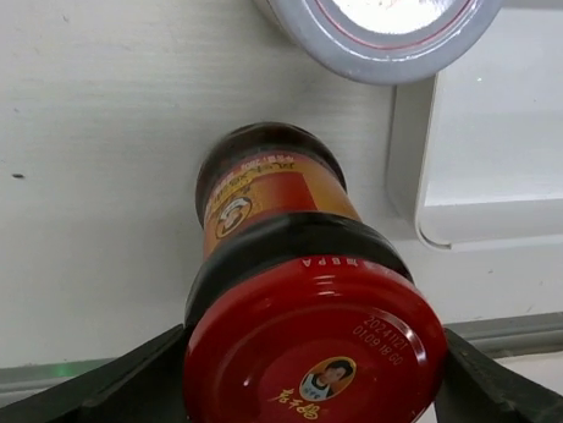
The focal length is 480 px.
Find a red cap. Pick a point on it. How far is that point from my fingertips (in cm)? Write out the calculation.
Where the fingertips would meet: at (311, 337), depth ≈ 14.9 cm
Red cap: at (315, 361), depth ≈ 11.5 cm
Ahead = object depth - fingertip depth = 11.5 - 14.9 = -3.4 cm
Right of the fingertips ≈ 0.2 cm
Down from the fingertips ≈ 0.2 cm
Straight-line distance = √(ahead² + right² + down²) = √((-3.4)² + 0.2² + 0.2²) = 3.4 cm
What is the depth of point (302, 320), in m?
0.108
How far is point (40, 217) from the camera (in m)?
0.214
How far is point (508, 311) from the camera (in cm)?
30.6
